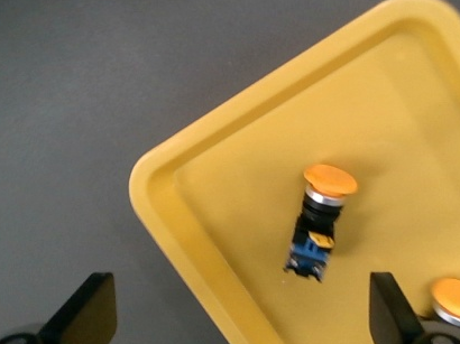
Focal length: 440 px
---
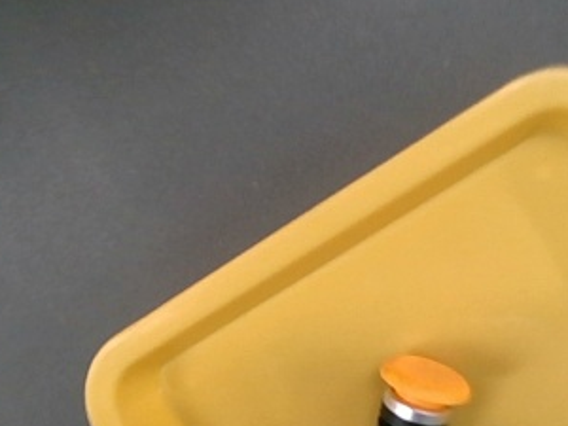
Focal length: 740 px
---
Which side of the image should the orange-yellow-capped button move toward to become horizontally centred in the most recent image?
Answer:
left
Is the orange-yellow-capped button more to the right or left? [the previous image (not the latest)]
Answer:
right
